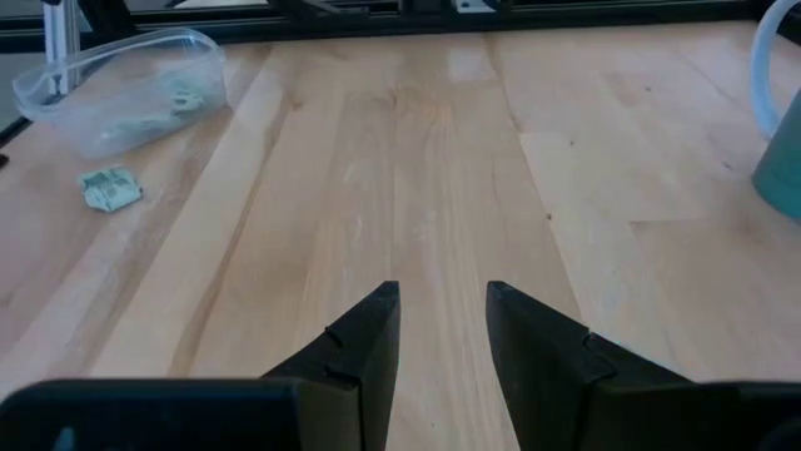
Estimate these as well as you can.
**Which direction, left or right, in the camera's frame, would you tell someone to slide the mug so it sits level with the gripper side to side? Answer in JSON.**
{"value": "left"}

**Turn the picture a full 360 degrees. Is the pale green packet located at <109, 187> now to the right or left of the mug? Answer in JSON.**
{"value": "left"}

